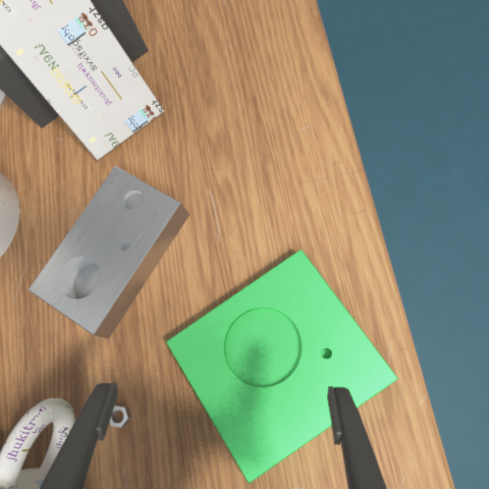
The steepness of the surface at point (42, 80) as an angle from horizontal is 57°.
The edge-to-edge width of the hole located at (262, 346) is 3.8 centimetres.
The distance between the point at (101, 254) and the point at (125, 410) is 8.1 centimetres.
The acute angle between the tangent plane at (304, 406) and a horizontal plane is 0°.
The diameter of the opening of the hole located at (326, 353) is 0.5 centimetres.
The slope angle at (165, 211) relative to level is 1°.
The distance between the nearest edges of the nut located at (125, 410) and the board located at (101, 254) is 3.5 centimetres.
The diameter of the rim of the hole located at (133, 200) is 1.2 centimetres.
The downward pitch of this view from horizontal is 71°.
